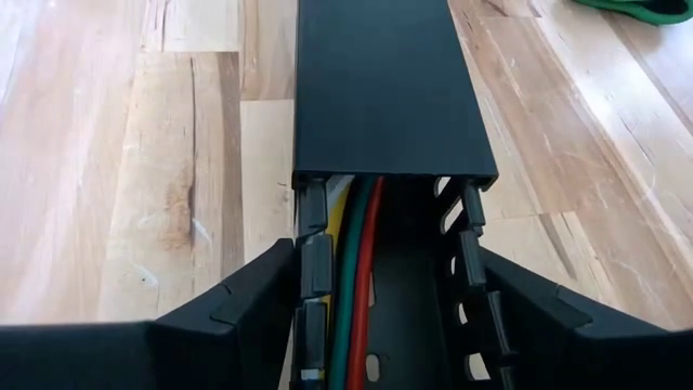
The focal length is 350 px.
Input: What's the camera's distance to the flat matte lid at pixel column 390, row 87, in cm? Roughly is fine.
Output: Approximately 10 centimetres.
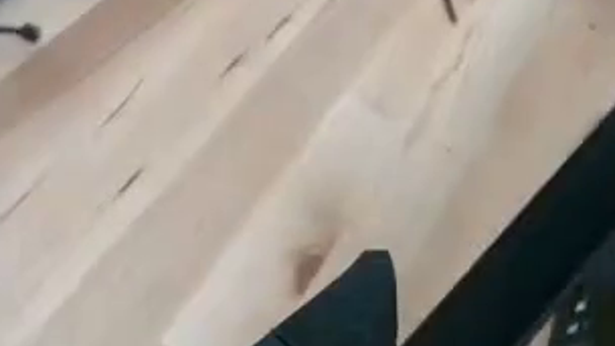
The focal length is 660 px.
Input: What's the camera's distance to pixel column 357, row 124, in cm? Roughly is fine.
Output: Approximately 40 centimetres.
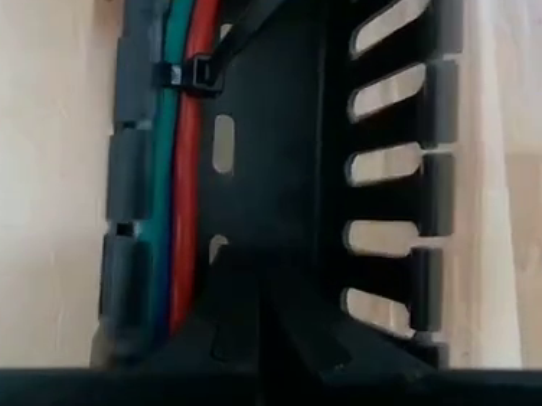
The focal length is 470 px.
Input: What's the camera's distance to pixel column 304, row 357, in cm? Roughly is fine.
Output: Approximately 7 centimetres.
